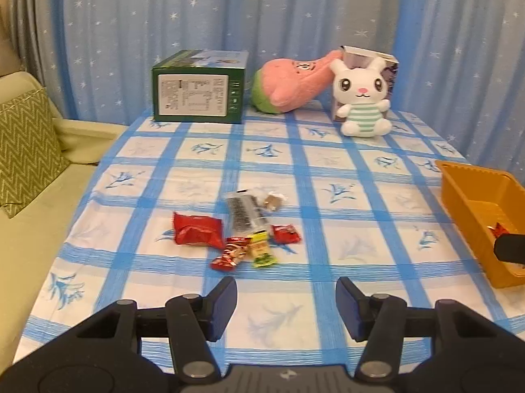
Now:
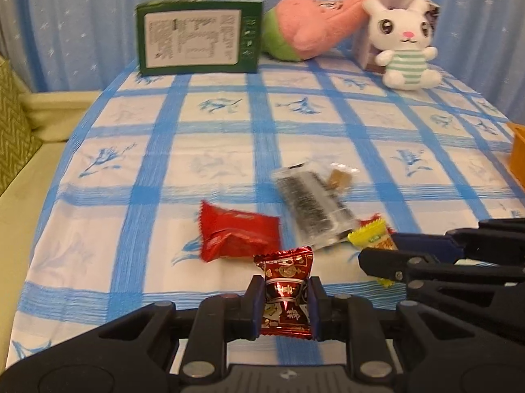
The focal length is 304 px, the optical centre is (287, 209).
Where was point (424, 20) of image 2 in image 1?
[379, 77]
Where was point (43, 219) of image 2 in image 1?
[79, 210]
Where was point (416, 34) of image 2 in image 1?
[369, 89]
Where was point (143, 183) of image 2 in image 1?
[146, 196]
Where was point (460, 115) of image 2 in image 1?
[408, 157]
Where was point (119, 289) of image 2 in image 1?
[122, 251]
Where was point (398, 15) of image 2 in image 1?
[356, 74]
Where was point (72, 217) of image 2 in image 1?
[98, 211]
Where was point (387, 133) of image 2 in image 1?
[327, 172]
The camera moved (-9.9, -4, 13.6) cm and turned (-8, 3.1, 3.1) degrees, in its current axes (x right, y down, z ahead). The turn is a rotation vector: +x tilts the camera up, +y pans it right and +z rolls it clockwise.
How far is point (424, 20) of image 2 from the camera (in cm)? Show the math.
Match in image 1: (379, 77)
Lens distortion: too large to triangulate
Estimated depth ≈ 43.8 cm
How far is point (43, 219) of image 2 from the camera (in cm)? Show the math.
Match in image 1: (79, 210)
Lens distortion: too large to triangulate
Estimated depth ≈ 21.2 cm
